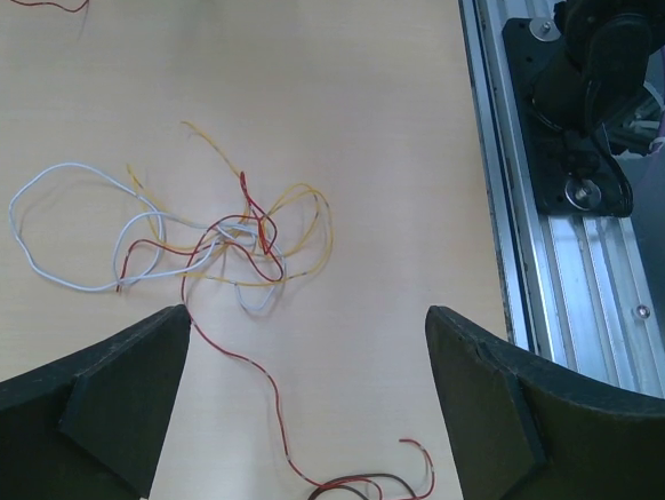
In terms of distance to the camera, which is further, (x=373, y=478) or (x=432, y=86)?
(x=432, y=86)

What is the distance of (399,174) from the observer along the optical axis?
357 millimetres

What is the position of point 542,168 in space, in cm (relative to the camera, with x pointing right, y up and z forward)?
(16.9, 6.5, 36.3)

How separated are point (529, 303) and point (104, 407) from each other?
12.34 inches

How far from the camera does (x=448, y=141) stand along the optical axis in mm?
374

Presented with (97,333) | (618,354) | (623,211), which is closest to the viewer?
(97,333)

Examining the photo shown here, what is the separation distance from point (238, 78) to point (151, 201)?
130 mm

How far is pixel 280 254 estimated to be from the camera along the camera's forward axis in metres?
0.323

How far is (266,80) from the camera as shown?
14.84 inches

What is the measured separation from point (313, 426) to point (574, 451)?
0.788 feet

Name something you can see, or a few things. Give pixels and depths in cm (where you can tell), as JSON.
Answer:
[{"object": "aluminium edge rail", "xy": [595, 316], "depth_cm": 33.1}, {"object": "cables", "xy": [235, 229]}, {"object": "table", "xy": [355, 98], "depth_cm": 38.0}]

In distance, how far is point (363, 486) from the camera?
0.896 ft

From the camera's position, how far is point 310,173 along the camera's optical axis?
1.146 feet

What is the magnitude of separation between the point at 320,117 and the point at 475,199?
0.142m

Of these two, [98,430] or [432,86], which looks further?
[432,86]

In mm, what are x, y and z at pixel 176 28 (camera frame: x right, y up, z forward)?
(-135, 192, 387)

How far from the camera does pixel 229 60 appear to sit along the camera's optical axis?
0.381 m

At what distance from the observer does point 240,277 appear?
31.4 centimetres
